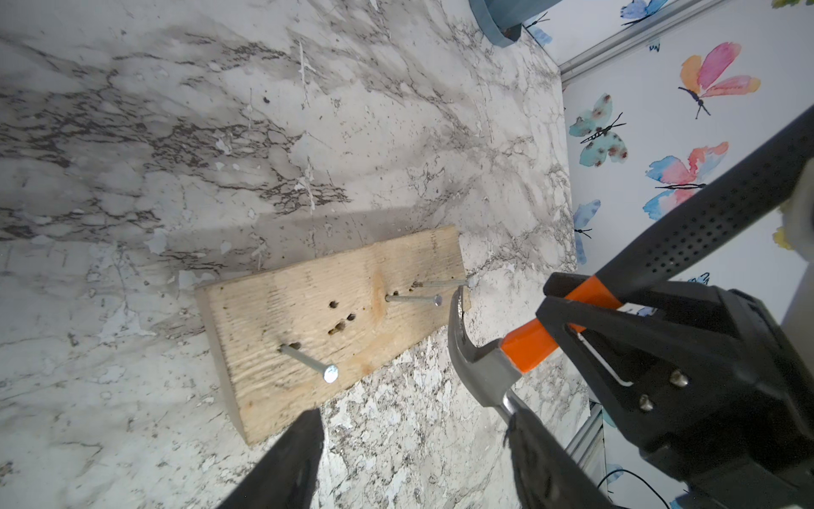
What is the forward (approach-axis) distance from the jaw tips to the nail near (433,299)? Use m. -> 0.100 meters
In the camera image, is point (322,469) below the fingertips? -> Yes
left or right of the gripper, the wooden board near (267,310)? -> Left
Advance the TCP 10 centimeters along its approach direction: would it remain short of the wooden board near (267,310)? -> No
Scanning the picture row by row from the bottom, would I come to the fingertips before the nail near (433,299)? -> Yes
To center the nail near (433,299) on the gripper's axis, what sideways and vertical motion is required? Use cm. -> 1.6 centimeters to the right / 2.3 centimeters down
